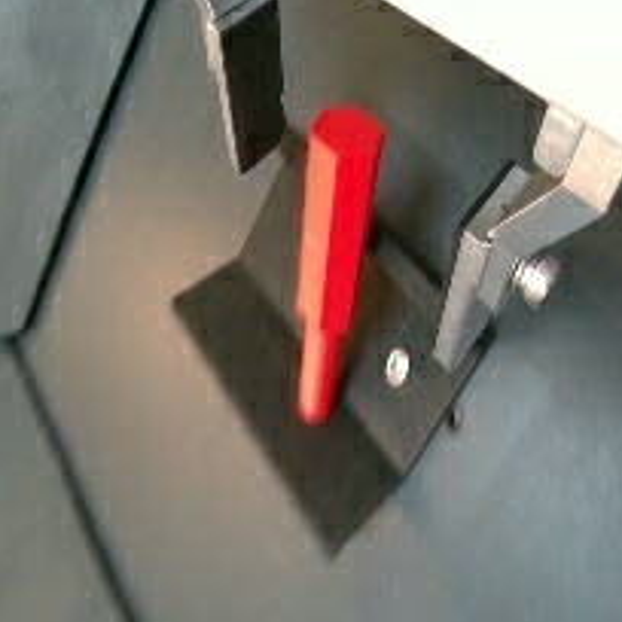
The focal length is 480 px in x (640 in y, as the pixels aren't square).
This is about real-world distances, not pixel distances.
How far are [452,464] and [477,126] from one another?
10.5cm

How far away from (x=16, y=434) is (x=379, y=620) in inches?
10.81

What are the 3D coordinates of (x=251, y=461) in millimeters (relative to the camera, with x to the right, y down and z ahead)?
(-31, 59, 247)

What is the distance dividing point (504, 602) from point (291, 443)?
0.095 metres

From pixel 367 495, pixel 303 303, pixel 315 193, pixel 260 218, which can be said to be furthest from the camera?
pixel 260 218

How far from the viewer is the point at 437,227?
0.202 meters

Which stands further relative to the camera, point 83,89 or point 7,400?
point 7,400

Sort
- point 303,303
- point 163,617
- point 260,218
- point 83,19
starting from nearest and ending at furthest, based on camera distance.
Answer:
point 303,303 < point 260,218 < point 163,617 < point 83,19

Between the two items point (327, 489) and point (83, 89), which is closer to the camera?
point (327, 489)

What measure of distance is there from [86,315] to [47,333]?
0.050 m

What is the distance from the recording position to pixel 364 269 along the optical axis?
0.694 ft

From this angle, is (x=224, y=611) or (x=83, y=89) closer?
(x=224, y=611)

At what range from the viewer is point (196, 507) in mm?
265

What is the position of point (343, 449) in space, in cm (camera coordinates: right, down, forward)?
(1.4, 4.4, 19.9)

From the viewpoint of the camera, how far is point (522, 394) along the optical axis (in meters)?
0.180

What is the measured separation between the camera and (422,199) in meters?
0.207

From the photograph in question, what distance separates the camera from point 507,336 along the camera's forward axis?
18.4 cm

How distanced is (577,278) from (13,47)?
339 millimetres

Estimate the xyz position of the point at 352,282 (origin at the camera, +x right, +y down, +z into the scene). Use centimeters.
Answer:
(1.4, -0.7, 16.0)

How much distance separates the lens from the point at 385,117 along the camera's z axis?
0.219 metres

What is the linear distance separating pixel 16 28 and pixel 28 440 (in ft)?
0.670

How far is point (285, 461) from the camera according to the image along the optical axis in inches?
7.60

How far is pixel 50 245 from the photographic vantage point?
34.6 centimetres
